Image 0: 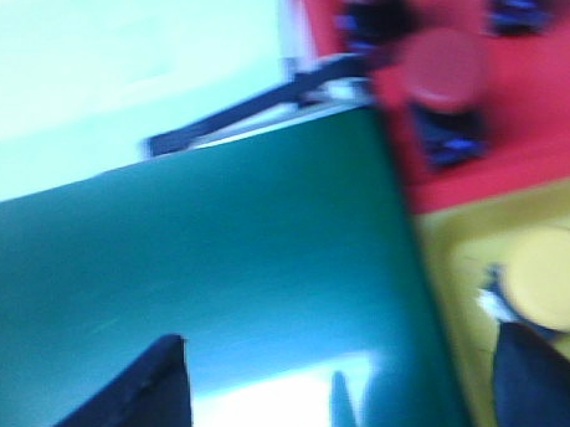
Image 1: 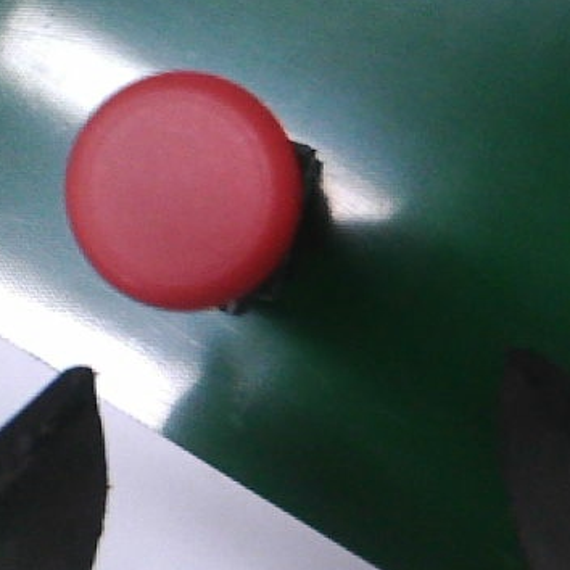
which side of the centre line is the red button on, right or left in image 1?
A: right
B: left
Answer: B: left
